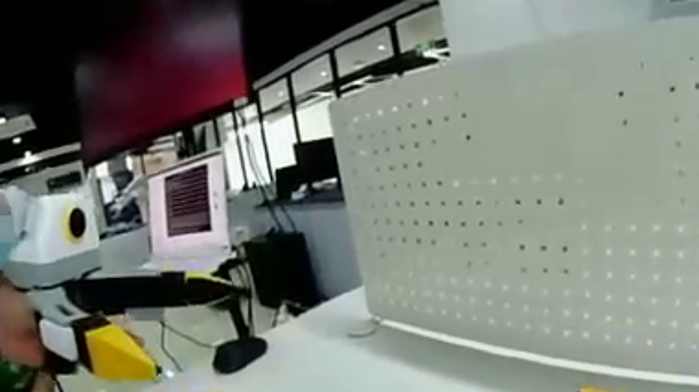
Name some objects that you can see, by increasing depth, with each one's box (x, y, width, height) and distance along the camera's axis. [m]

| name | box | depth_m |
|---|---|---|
| laptop | [145, 153, 87, 119] | 0.848 |
| black computer monitor | [276, 166, 28, 35] | 2.963 |
| black computer monitor | [294, 138, 44, 46] | 2.991 |

